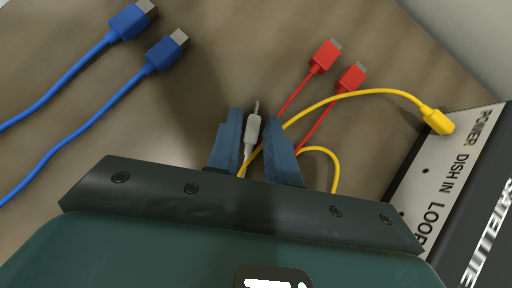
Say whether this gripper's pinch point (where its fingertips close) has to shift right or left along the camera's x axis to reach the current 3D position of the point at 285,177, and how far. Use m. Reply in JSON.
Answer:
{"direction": "right", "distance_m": 0.017}

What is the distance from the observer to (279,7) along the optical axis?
190 millimetres

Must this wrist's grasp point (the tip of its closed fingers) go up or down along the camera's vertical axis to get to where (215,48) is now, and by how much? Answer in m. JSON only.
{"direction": "up", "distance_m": 0.073}

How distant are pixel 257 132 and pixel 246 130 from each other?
0.033 feet

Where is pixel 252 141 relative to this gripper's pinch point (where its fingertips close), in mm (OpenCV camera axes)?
(-1, 16, 12)

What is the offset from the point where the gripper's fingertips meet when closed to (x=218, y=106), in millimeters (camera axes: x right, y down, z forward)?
(-33, -17, 20)

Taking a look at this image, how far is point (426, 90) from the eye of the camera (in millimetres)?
215

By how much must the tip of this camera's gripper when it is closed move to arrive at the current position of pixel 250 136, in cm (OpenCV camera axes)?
(-0.3, 1.2, 1.2)

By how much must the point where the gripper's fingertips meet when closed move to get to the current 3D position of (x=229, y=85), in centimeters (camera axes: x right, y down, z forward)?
(-2.3, -3.7, 2.4)

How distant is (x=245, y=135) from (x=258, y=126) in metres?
0.014

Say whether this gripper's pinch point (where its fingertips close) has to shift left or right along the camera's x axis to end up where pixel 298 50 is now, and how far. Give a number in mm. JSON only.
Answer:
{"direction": "right", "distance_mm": 46}

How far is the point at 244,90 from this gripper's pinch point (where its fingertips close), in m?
0.043

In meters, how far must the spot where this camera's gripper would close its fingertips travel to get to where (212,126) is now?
0.042

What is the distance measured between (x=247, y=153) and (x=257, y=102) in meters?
0.048

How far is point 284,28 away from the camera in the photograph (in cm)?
18.9

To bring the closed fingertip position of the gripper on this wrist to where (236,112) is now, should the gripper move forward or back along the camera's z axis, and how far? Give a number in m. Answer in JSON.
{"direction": "back", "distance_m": 0.018}

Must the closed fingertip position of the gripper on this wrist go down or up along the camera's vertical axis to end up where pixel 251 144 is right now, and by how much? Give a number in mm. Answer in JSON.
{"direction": "down", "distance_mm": 19}

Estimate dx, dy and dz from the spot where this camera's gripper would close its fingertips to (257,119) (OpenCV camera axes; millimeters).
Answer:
(4, -4, 14)

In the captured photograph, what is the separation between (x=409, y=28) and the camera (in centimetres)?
21.7

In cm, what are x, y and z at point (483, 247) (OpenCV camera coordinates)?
(16.2, 7.4, 13.1)
